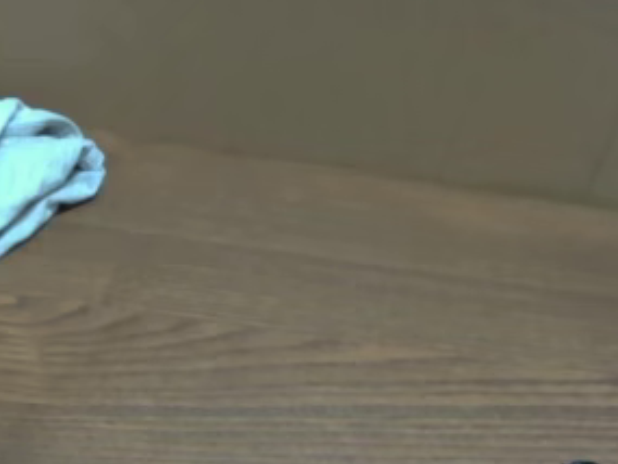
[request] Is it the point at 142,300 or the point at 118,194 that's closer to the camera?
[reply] point at 142,300
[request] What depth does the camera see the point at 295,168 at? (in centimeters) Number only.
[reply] 61.7
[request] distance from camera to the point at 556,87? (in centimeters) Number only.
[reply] 62.6
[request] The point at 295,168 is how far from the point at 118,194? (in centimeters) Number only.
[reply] 17.1
